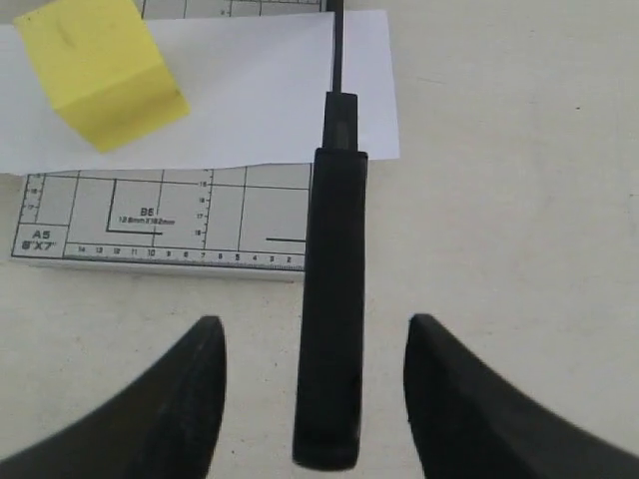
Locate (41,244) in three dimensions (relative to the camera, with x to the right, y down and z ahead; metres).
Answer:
(-0.162, 0.016, 0.291)

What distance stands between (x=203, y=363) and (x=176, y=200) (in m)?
0.21

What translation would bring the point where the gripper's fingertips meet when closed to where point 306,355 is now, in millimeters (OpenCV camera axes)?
(-3, 6, 16)

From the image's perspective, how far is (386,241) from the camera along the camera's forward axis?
1.076 ft

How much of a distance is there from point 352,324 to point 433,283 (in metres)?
0.20

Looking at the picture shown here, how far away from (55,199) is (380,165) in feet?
0.68

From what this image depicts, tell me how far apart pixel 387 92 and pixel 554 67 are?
0.401ft

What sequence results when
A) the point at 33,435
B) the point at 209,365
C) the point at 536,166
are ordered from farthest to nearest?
the point at 536,166, the point at 33,435, the point at 209,365

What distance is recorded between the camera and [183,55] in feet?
1.06

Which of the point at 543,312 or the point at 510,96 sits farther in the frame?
the point at 510,96

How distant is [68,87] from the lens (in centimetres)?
25.0

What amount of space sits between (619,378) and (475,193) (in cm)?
14.3

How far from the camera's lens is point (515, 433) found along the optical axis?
2.76 inches

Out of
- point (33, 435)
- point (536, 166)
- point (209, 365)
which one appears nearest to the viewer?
point (209, 365)

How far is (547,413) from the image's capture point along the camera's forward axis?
7.7cm

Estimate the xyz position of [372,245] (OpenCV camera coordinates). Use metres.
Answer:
(0.036, 0.018, 0.327)

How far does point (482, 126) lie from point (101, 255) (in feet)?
0.87

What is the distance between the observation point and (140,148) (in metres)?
0.31

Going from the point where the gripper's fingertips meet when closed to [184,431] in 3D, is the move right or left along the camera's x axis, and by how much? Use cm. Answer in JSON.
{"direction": "left", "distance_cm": 2.3}

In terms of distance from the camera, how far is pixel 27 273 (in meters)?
0.33

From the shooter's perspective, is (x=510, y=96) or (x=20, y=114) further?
(x=510, y=96)

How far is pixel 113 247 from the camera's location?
29.0 cm

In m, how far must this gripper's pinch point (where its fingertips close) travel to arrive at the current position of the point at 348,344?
0.02

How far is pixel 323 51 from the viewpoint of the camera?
322mm

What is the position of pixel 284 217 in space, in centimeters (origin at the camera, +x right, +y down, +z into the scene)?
(-2.1, -0.1, 29.4)

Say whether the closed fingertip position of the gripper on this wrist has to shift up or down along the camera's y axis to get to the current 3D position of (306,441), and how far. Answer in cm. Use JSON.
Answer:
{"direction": "down", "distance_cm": 2.7}

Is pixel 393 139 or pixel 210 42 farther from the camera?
pixel 393 139
